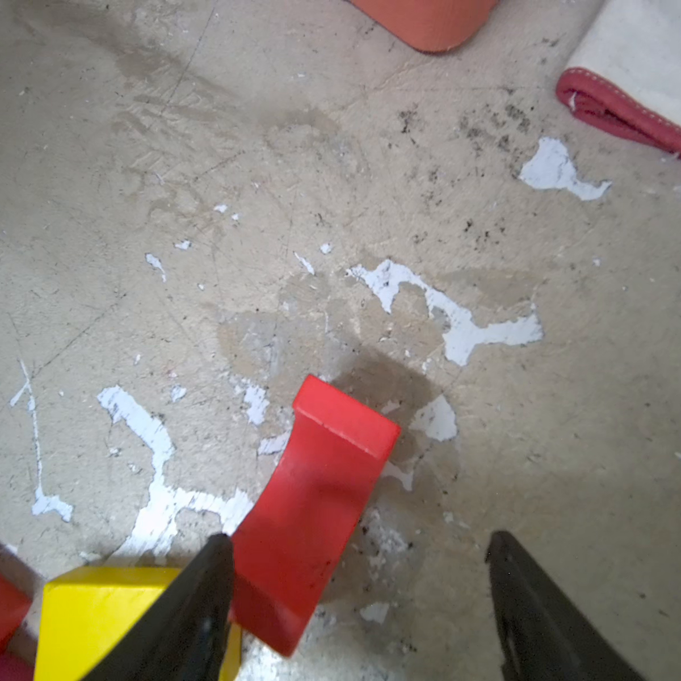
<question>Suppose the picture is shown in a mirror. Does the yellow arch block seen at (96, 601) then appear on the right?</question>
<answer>Yes.</answer>
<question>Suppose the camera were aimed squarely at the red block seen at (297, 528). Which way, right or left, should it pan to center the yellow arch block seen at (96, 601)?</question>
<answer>Left.</answer>
